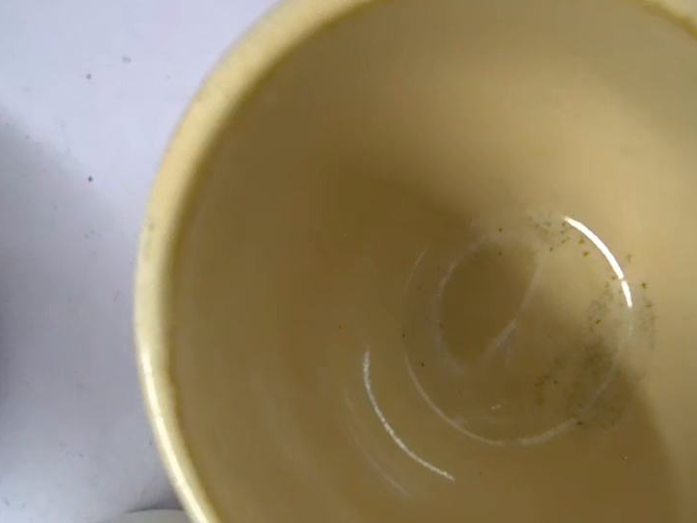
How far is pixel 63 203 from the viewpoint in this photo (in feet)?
0.650

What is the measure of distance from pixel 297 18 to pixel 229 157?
0.018m

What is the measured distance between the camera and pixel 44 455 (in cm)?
19.5

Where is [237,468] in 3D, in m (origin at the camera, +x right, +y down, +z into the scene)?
(-0.015, 0.027, 0.090)

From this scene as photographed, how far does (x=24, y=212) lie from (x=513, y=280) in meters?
0.139

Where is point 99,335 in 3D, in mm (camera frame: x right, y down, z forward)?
(-67, 20, 192)

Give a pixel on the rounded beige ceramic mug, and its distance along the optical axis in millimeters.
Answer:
(499,323), 143 millimeters

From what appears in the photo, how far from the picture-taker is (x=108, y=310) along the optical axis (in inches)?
7.55

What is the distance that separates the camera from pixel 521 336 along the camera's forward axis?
0.142m

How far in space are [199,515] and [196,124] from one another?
44 mm

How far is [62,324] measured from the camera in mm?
196

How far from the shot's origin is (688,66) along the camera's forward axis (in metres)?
0.075

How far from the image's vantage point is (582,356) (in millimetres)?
138

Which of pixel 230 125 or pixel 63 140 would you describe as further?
pixel 63 140

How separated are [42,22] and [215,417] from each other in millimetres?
151

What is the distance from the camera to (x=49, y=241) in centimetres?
19.9
